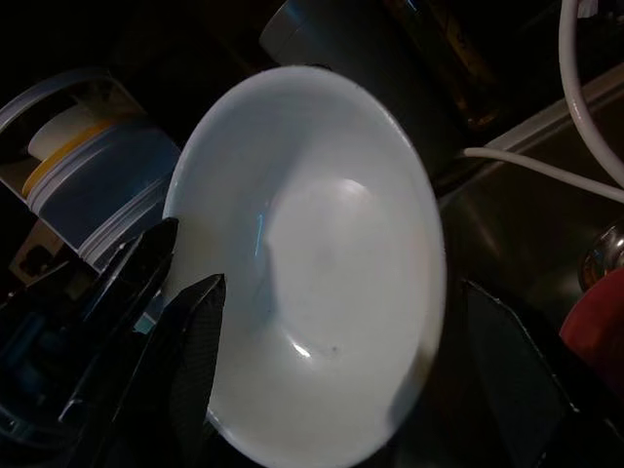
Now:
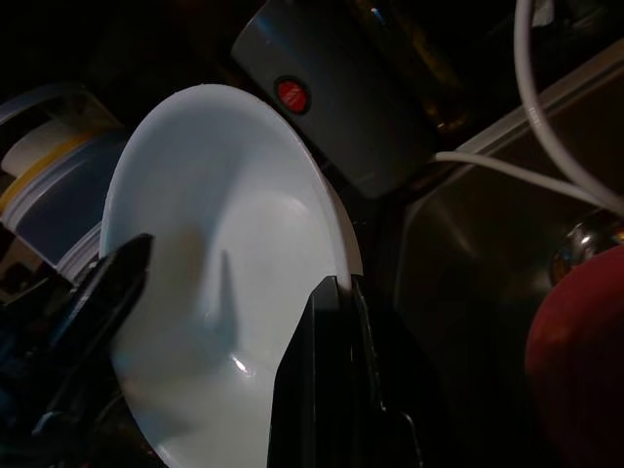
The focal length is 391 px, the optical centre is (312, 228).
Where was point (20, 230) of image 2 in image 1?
[44, 213]
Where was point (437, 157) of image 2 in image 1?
[465, 152]
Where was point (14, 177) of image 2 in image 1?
[39, 161]
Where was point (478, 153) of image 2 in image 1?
[508, 150]
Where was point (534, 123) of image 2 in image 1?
[576, 118]
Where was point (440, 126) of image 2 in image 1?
[469, 120]
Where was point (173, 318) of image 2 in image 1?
hidden
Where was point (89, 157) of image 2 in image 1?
[112, 142]
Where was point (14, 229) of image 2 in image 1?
[37, 212]
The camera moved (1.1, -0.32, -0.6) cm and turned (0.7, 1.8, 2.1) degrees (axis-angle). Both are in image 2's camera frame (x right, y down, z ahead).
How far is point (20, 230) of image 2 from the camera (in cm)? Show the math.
Match in image 1: (44, 213)
Lens distortion: small
With the camera's turn undone = (44, 213) rotated by (-0.7, -1.8, -2.1) degrees = (25, 228)
Parallax in x = 25 - 20 = 5 px, too small to triangulate
Estimated depth ≈ 53.4 cm
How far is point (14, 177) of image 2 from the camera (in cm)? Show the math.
Match in image 1: (39, 161)
Lens distortion: small
With the camera's turn undone = (39, 161) rotated by (-0.7, -1.8, -2.1) degrees = (19, 175)
Parallax in x = 19 - 14 = 5 px, too small to triangulate
Estimated depth ≈ 54.7 cm
